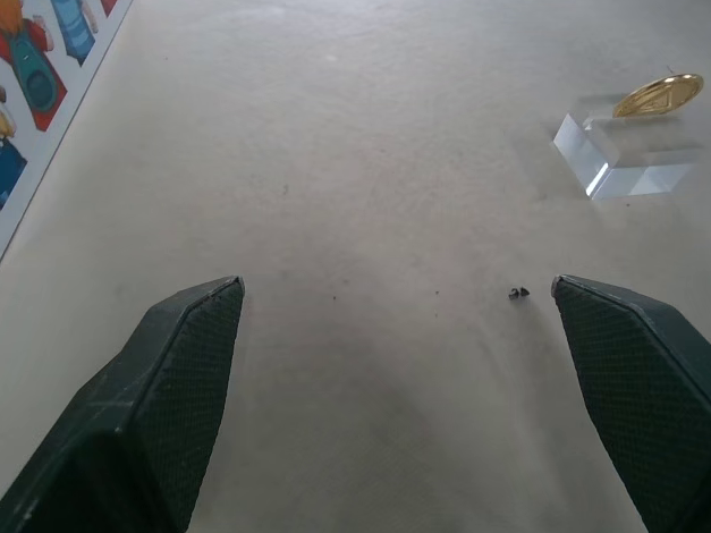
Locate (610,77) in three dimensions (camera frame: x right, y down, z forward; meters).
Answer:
(0.109, -0.081, 0.187)

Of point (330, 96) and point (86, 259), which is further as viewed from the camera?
point (330, 96)

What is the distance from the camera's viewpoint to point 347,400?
0.099 meters

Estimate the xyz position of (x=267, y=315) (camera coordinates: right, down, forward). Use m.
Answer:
(-0.022, 0.012, 0.112)

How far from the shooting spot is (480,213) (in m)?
0.137

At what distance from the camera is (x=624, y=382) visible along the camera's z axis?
71 millimetres

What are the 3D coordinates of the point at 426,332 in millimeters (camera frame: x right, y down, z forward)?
(18, 16, 111)

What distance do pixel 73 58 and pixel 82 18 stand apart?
0.064 ft

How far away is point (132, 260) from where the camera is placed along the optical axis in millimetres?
121

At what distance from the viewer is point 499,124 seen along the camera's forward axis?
166 mm

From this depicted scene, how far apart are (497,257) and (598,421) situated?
0.054 metres

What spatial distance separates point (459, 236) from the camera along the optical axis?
13.0cm

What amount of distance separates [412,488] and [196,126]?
0.442 feet

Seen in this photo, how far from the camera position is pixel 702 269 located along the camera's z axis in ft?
0.415

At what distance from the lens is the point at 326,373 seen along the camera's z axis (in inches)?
4.04

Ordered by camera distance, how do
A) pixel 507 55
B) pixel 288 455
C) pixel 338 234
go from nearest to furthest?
pixel 288 455
pixel 338 234
pixel 507 55

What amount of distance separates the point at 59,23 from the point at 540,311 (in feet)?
0.594

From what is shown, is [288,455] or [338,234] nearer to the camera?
[288,455]

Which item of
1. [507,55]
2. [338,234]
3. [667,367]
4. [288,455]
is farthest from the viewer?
[507,55]

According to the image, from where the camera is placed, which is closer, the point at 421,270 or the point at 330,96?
the point at 421,270

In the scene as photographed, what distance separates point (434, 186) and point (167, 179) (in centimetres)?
8.5

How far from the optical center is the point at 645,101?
0.154 meters

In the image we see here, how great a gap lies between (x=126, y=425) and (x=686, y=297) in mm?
136
